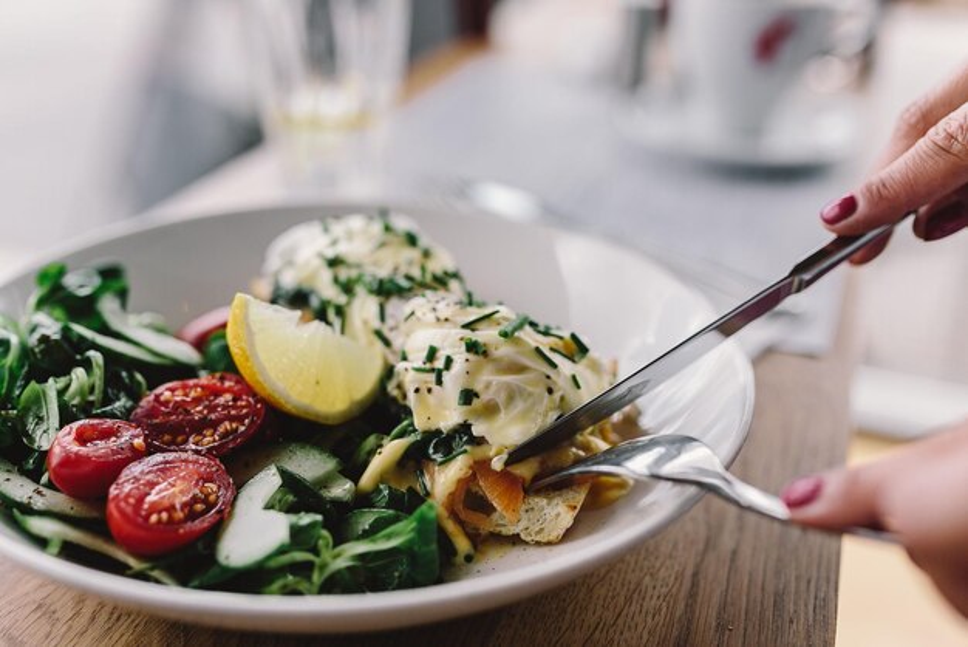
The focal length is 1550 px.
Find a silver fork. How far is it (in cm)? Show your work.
Pixel: (685, 471)
Opposite edges: (537, 480), (896, 536)
Apparent size = sqrt((896 - 537)^2 + (536 - 480)^2) = 363 px
Physical size: about 9.9 cm
Distance from the camera = focal length * physical size / apparent size = 1550 * 9.9 / 363 = 42.3 cm
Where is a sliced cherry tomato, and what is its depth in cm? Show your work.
Pixel: (200, 415)
Opposite edges: (132, 421), (265, 407)
Apparent size = sqrt((265 - 132)^2 + (421 - 407)^2) = 134 px
Physical size: about 4.1 cm
Distance from the camera = focal length * physical size / apparent size = 1550 * 4.1 / 134 = 47.4 cm
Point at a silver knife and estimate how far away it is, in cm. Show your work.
Pixel: (696, 344)
Opposite edges: (507, 462), (910, 214)
Apparent size = sqrt((910 - 507)^2 + (462 - 214)^2) = 473 px
Physical size: about 14.1 cm
Distance from the camera = focal length * physical size / apparent size = 1550 * 14.1 / 473 = 46.2 cm
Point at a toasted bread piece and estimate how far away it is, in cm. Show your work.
Pixel: (541, 516)
Opposite edges: (487, 531), (586, 494)
Apparent size = sqrt((586 - 487)^2 + (531 - 494)^2) = 106 px
Physical size: about 3.1 cm
Distance from the camera = focal length * physical size / apparent size = 1550 * 3.1 / 106 = 45.3 cm
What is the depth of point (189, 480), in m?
0.43
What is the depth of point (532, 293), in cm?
58.4
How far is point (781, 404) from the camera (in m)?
0.57
